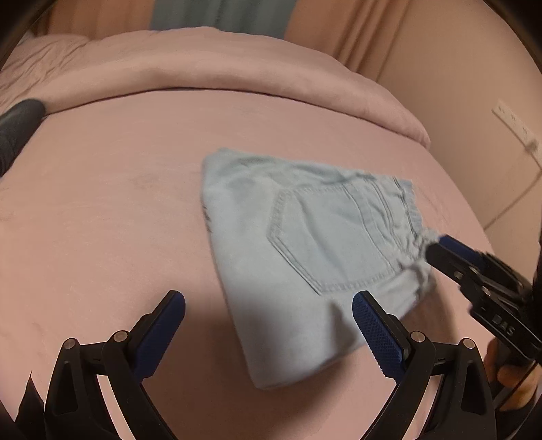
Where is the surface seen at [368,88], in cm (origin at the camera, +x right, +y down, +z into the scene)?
(31.7, -43.5, 54.1)

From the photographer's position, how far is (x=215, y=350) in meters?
0.122

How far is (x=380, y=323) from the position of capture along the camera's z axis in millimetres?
76

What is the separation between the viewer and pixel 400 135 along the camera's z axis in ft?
1.850

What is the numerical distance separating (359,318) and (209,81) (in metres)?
0.474

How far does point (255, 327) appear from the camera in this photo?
130 millimetres

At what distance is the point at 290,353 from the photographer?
119 millimetres

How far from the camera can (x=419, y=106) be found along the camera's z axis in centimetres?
86.3

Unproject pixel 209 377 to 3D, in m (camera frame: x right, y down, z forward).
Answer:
(-0.041, 0.105, 0.109)

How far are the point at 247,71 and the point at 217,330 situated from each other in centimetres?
46.9

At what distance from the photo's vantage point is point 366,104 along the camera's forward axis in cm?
49.2

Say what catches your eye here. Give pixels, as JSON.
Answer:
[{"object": "wall socket", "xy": [516, 125]}, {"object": "pants", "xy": [305, 251]}]

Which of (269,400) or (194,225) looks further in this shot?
(194,225)

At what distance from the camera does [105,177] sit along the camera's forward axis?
0.185 metres

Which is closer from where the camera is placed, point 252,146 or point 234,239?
point 234,239

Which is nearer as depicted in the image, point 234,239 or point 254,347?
point 254,347

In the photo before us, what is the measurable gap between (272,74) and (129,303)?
0.485 metres

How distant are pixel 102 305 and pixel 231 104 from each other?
1.238 feet
